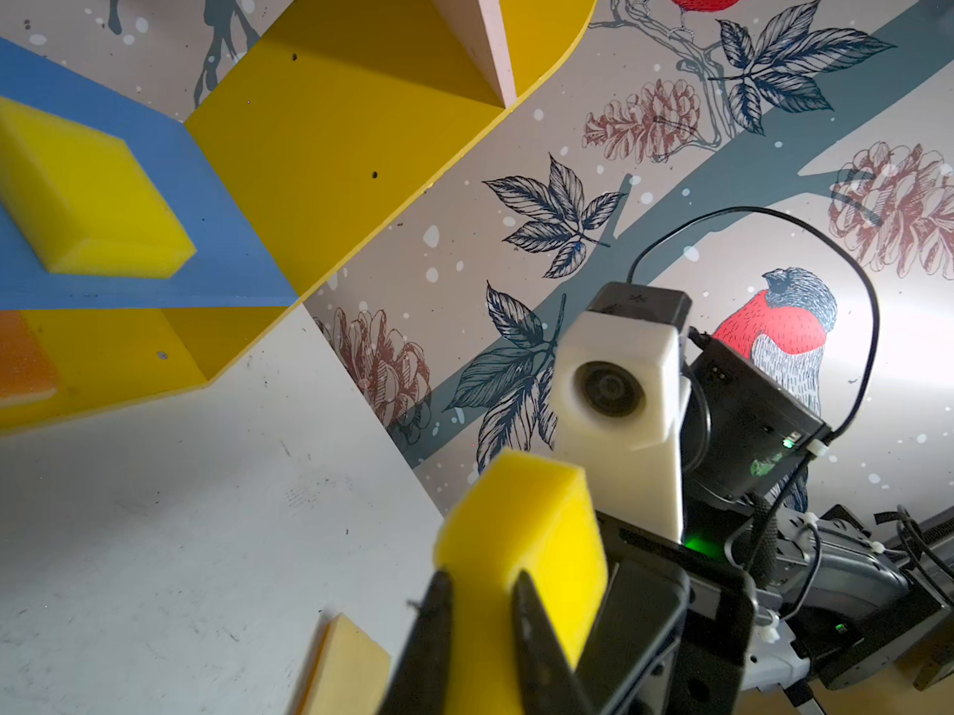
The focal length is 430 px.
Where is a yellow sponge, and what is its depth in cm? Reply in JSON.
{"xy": [91, 213], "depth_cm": 22.0}
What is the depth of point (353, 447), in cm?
59.7
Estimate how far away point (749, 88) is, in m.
0.610
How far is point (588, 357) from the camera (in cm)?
12.4
